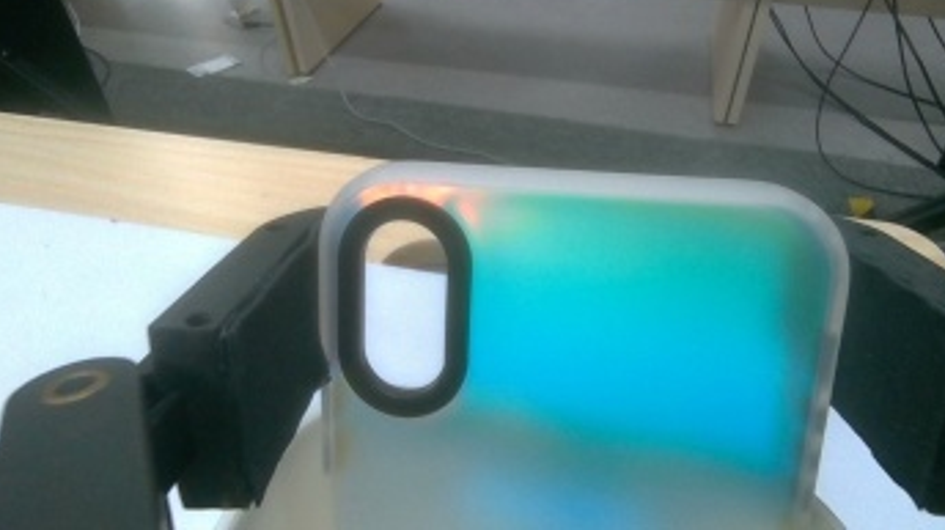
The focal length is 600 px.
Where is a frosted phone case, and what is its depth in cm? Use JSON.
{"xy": [619, 410], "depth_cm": 8.3}
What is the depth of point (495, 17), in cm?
203.1
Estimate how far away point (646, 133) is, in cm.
150.8
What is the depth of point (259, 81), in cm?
170.5
